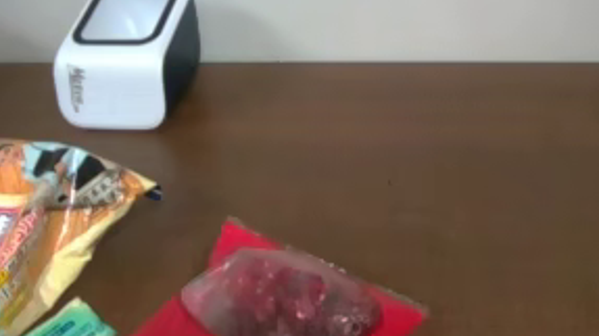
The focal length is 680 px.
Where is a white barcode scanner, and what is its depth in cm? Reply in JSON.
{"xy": [126, 46], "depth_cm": 51.8}
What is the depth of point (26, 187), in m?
0.376
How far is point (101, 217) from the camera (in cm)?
38.0
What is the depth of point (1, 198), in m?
0.378
